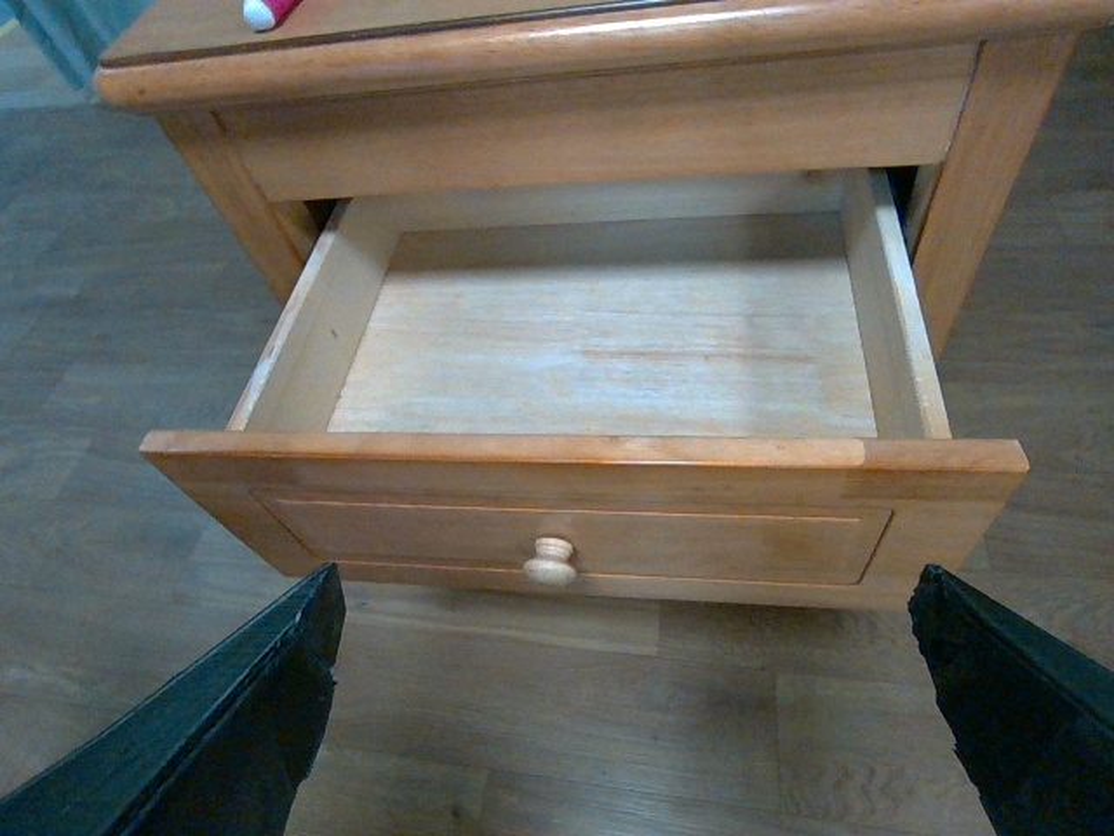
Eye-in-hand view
Which of the round knob and the drawer is at the front, depth-wise? -> The drawer
Give me the width of the round knob, please. -> About 0.8 inches
Say how far the drawer at x=590, y=457 is from the round knob at x=552, y=559. -> About 3.0 inches
